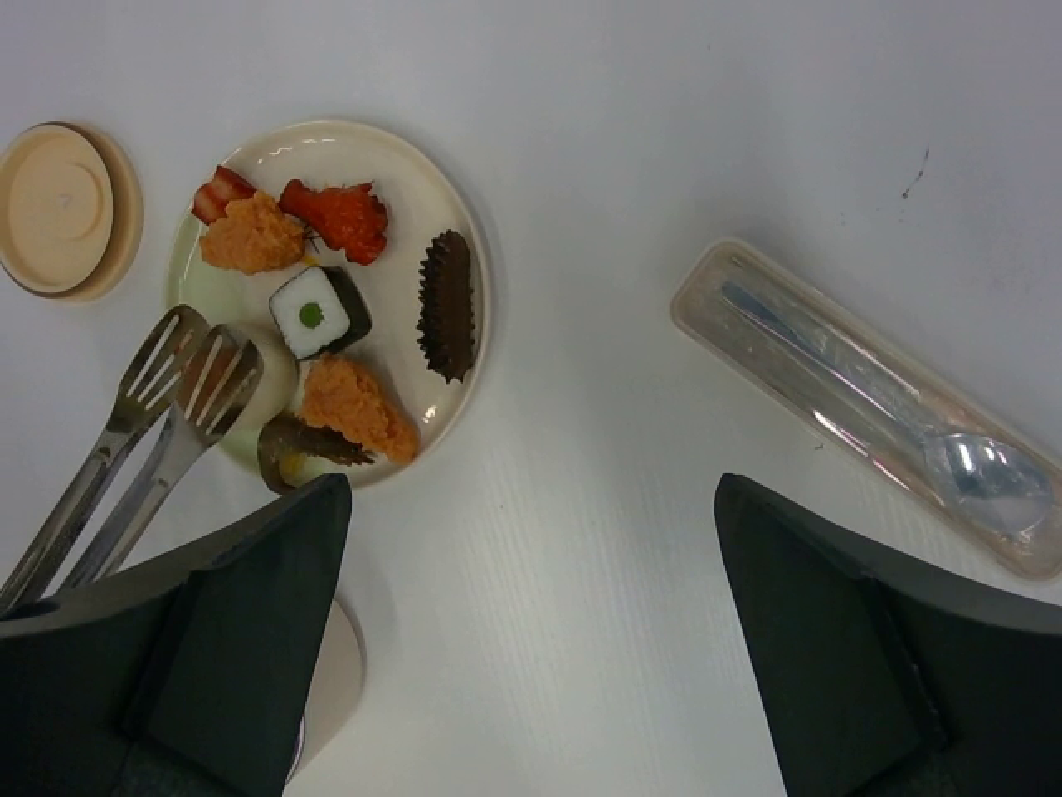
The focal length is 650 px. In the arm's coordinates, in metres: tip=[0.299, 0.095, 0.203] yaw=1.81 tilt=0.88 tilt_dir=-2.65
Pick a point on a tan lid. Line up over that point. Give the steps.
Tan lid: pixel (57, 200)
Going straight down, the gripper lands at: (643, 434)
Gap right in the image ≈ -0.370 m
Gap up in the image ≈ 0.146 m
Image right, in the arm's axes = (cos(yaw), sin(yaw)) = (cos(1.81), sin(1.81)) = (-0.237, 0.972)
Image up, in the arm's axes = (-sin(yaw), cos(yaw)) = (-0.972, -0.237)
Move = gap right × image right + gap up × image up = -0.370 × (-0.237, 0.972) + 0.146 × (-0.972, -0.237) = (-0.054, -0.394) m
Target = tip + move = (0.299, 0.095) + (-0.054, -0.394) = (0.245, -0.299) m
Length of the move = √((-0.054)² + (-0.394)²) = 0.398 m
Lined up already (within 0.02 m)? 0.398 ≥ 0.02, so no
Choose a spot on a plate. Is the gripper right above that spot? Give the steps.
Plate: pixel (322, 153)
Going straight down, the gripper lands at: (643, 434)
Gap right in the image ≈ -0.178 m
Gap up in the image ≈ 0.157 m
Image right, in the arm's axes = (cos(yaw), sin(yaw)) = (cos(1.81), sin(1.81)) = (-0.237, 0.972)
Image up, in the arm's axes = (-sin(yaw), cos(yaw)) = (-0.972, -0.237)
Move = gap right × image right + gap up × image up = -0.178 × (-0.237, 0.972) + 0.157 × (-0.972, -0.237) = (-0.110, -0.210) m
Target = tip + move = (0.299, 0.095) + (-0.110, -0.210) = (0.189, -0.115) m
Length of the move = √((-0.110)² + (-0.210)²) = 0.237 m
Lined up (within 0.02 m)? 0.237 ≥ 0.02, so no
